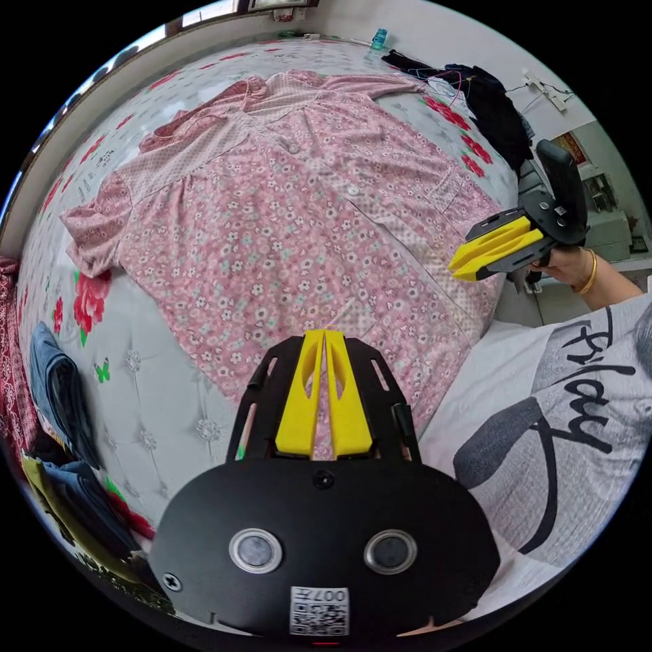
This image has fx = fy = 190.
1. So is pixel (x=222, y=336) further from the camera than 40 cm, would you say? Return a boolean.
false
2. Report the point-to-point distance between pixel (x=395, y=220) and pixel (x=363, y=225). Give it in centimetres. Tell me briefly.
It's about 4.4 cm.
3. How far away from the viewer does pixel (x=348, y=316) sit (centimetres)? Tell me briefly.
I'd say 19.5 cm.
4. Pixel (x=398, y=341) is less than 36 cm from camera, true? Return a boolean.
true
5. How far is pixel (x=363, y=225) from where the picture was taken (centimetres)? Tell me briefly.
Close to 19.9 cm.
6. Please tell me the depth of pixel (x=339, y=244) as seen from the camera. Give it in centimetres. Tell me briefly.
19.5 cm from the camera.
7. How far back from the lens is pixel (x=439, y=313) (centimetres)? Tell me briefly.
Its depth is about 21.3 cm.
